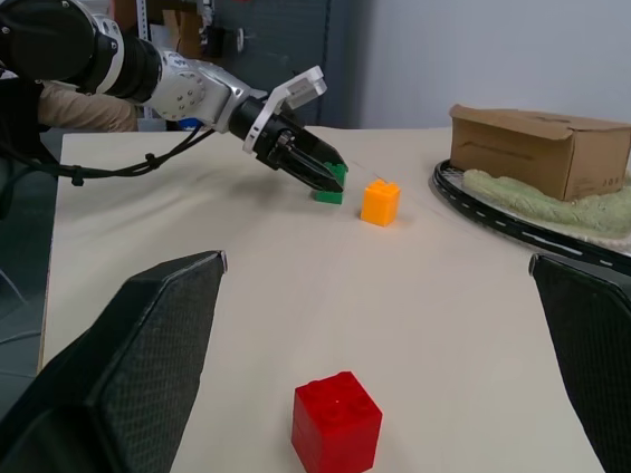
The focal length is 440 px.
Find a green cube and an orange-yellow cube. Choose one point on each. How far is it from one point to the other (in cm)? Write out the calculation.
Green cube: pixel (338, 170), depth ~ 50.5 cm
Orange-yellow cube: pixel (381, 203), depth ~ 46.7 cm
Difference across the image ~ 6.2 cm
Depth difference = 50.5 - 46.7 = 3.8 cm
Total distance = sqrt(difference across the image**2 + depth difference**2) = sqrt(6.2**2 + 3.8**2) = 7.3 cm
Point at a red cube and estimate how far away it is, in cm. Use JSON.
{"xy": [336, 415], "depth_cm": 19.3}
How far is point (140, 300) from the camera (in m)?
0.07
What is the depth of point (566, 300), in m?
0.09
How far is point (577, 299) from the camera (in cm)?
8.1
